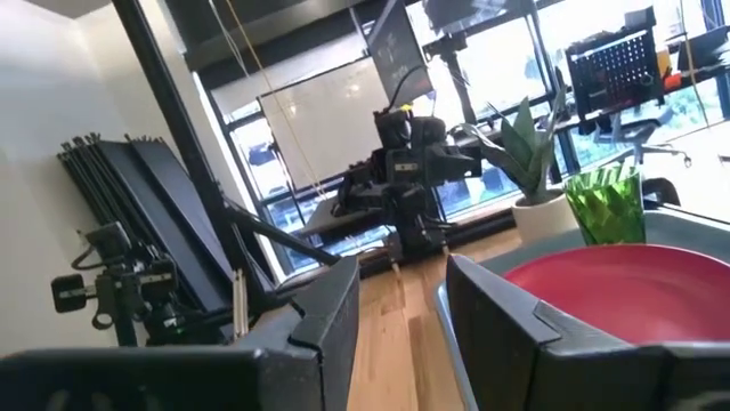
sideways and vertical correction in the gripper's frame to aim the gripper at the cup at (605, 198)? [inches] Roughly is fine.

Right: 11 inches; down: 4 inches.

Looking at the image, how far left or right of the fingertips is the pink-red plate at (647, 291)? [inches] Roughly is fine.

Right: 11 inches.

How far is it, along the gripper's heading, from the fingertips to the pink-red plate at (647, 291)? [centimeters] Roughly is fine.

25 centimeters.

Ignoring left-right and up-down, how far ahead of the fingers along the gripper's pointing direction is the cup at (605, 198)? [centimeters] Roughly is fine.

34 centimeters.

